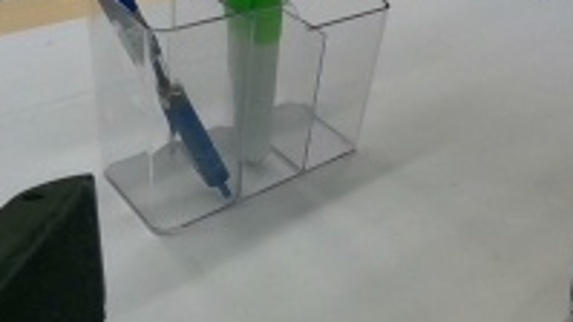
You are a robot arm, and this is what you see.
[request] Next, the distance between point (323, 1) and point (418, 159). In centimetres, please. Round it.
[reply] Approx. 10 centimeters
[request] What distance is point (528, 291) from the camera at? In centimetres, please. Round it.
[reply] Approx. 27 centimeters
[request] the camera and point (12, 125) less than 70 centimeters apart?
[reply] Yes
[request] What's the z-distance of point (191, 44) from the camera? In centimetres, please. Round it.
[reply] Approx. 23 centimeters
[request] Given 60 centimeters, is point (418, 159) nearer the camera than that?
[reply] Yes
